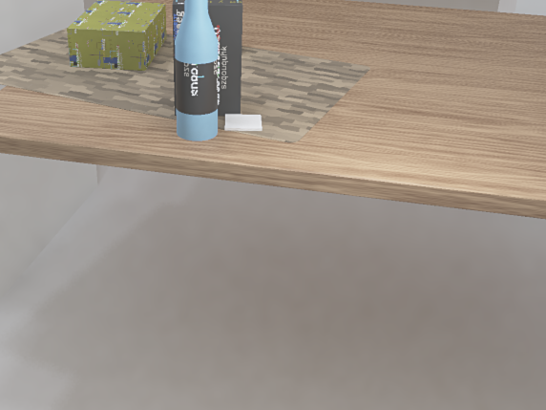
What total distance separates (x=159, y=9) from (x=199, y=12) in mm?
469

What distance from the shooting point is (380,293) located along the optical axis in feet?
6.07

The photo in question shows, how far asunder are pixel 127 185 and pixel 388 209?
0.78 meters

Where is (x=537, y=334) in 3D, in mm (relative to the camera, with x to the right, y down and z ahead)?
(593, 291, 1735)

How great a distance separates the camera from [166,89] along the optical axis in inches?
50.55

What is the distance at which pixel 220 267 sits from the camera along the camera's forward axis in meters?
1.92

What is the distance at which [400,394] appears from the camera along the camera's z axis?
5.065 ft

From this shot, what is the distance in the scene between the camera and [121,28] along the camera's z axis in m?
1.34

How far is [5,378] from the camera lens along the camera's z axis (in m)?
1.53

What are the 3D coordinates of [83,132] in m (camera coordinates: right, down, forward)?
(-0.278, -0.106, 1.115)

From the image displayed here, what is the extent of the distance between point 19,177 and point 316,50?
2.528 ft

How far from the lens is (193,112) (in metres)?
1.08

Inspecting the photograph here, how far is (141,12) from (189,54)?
44.7 centimetres

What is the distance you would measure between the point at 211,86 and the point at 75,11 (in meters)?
1.05

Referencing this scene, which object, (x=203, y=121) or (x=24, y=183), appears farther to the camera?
(x=24, y=183)

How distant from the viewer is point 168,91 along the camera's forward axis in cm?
127.6

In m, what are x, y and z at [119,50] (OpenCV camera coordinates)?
(-0.271, -0.274, 1.346)

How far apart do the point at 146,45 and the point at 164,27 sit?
173 millimetres

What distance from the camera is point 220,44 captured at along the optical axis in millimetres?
1134
